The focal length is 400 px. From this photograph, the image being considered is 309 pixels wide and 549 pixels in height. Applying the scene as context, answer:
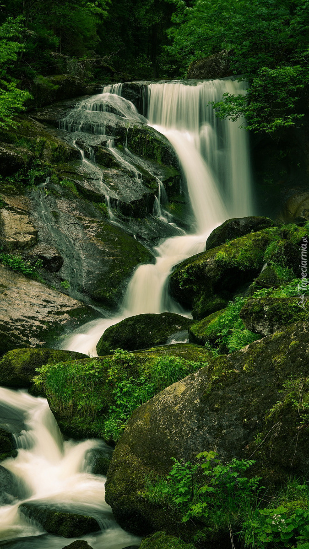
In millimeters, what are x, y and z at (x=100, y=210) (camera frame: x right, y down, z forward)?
(-1669, -1971, 12117)

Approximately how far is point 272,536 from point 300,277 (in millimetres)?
4688

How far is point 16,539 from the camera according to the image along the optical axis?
3750 mm

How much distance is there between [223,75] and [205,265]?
12776 mm

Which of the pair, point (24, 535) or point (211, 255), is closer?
point (24, 535)

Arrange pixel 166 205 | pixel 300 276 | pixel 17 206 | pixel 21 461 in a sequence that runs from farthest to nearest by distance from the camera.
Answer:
1. pixel 166 205
2. pixel 17 206
3. pixel 300 276
4. pixel 21 461

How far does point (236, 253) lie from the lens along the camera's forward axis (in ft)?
26.9

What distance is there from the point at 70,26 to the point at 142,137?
448 inches

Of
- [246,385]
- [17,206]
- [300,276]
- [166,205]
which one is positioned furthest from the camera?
[166,205]

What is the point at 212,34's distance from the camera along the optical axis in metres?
14.7

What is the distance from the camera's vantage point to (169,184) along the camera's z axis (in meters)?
14.1

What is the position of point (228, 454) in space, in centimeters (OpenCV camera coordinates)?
(63, 152, 334)

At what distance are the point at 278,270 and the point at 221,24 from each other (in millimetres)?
12281

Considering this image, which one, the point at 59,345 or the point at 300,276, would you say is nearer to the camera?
the point at 300,276

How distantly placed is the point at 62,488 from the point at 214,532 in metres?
2.20

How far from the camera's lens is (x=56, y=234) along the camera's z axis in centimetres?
1098

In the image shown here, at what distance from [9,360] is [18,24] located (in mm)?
10610

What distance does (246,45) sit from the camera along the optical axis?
1288 cm

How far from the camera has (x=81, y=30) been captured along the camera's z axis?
2150 centimetres

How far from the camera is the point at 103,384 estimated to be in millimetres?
5387

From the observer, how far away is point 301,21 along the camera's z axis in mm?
12312

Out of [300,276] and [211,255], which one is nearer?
[300,276]

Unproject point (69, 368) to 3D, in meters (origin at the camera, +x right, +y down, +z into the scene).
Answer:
(-1.20, 1.33, 5.62)
